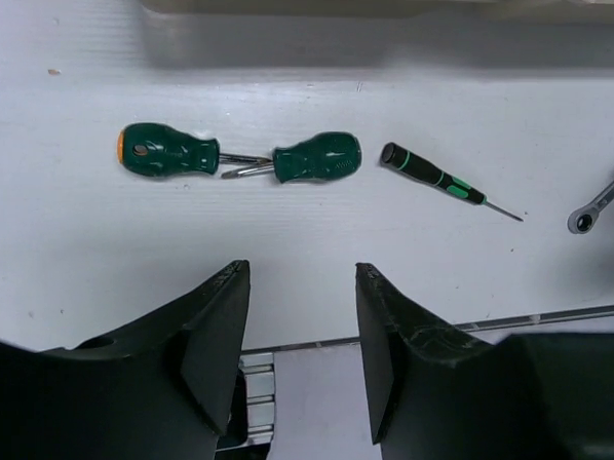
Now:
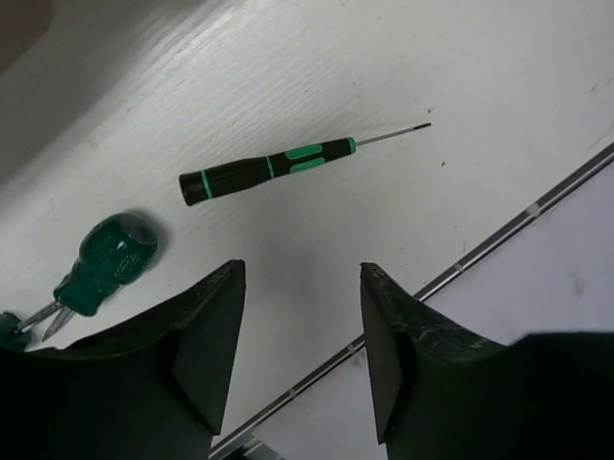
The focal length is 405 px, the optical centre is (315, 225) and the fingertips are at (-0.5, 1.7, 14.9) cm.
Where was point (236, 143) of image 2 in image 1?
[427, 149]
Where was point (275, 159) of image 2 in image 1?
[446, 176]
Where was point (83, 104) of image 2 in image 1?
[370, 63]
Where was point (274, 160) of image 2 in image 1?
[445, 176]
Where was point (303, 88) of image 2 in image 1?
[480, 150]
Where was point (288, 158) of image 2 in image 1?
[452, 180]
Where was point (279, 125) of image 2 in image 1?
[455, 159]
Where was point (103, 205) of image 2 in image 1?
[331, 123]
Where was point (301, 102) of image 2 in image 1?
[474, 156]
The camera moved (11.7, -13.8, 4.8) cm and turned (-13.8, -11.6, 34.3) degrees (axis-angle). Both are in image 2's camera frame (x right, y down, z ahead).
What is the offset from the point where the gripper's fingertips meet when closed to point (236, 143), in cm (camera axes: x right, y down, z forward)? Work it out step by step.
In image 1: (427, 149)
Lens distortion: small
Without the rotation = (427, 149) rotated by (13.8, 11.6, -34.3) degrees = (426, -50)
Shift in y = -50 − 143 = -193 px
Pixels from centre = -50 − 225 = -275 px
Depth = (focal length × move down − pixels from centre × move ahead) / shift = (405 × (-13.8) − (-275) × 4.8) / (-193) = (-5589 − (-1320)) / (-193) = -4269 / (-193) = 22.1 cm
Right of the camera = (x − centre x) × depth / focal length = (236 − 315) × 22.1 / 405 = -4.3 cm
Down from the camera = (y − centre y) × depth / focal length = (143 − 225) × 22.1 / 405 = -4.5 cm
From the fingertips = (right, down, depth) − fingertips = (-4.3, -4.5, 22.1) − (-0.5, 1.7, 14.9) = (-3.8, -6.2, 7.2) cm
Between the fingers? no
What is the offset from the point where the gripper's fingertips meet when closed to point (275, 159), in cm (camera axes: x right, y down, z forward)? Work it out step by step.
In image 1: (446, 176)
Lens distortion: small
Without the rotation = (446, 176) rotated by (13.8, 11.6, -34.3) degrees = (463, -37)
Shift in y = -37 − 159 = -196 px
Pixels from centre = -37 − 225 = -262 px
Depth = (focal length × move down − pixels from centre × move ahead) / shift = (405 × (-13.8) − (-262) × 4.8) / (-196) = (-5589 − (-1257.6)) / (-196) = -4331.4 / (-196) = 22.1 cm
Right of the camera = (x − centre x) × depth / focal length = (275 − 315) × 22.1 / 405 = -2.2 cm
Down from the camera = (y − centre y) × depth / focal length = (159 − 225) × 22.1 / 405 = -3.6 cm
From the fingertips = (right, down, depth) − fingertips = (-2.2, -3.6, 22.1) − (-0.5, 1.7, 14.9) = (-1.7, -5.3, 7.2) cm
Between the fingers? no
